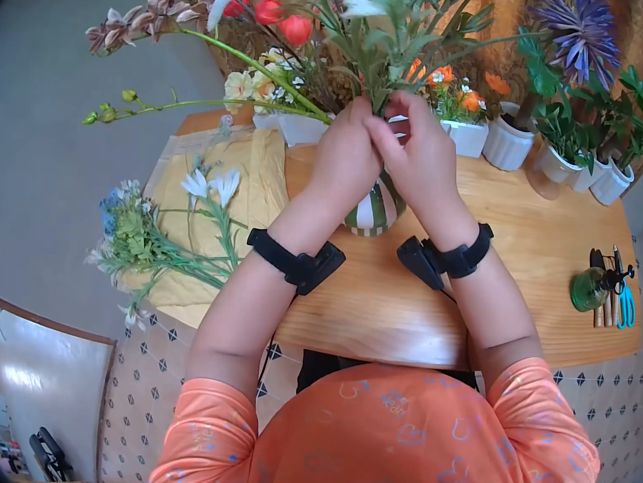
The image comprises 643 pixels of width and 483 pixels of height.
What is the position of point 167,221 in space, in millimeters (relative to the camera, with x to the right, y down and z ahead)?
(-369, -46, 550)

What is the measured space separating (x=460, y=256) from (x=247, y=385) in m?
0.262

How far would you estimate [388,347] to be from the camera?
14.68 inches

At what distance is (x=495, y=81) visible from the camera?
0.319 meters

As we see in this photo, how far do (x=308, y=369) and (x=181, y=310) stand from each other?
345 millimetres

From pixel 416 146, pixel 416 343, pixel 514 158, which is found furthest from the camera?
pixel 514 158

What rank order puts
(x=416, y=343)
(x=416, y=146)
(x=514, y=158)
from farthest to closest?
(x=514, y=158)
(x=416, y=343)
(x=416, y=146)

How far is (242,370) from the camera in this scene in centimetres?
25.1

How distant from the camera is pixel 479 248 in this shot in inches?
9.06

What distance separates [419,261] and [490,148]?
13.62 inches

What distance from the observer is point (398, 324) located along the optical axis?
38.4 centimetres

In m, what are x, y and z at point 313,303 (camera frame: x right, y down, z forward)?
(-0.014, 0.100, 0.421)

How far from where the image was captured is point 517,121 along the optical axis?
365 millimetres

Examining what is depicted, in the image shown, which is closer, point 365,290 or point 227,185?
point 365,290

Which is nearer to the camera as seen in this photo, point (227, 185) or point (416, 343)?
point (416, 343)

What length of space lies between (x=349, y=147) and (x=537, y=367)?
0.995 feet

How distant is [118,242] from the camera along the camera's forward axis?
504mm

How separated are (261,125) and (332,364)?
564mm

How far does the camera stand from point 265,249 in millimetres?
261

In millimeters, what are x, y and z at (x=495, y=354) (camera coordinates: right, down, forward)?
(207, 138, 245)

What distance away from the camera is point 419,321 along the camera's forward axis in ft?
1.245

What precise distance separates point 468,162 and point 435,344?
14.77 inches
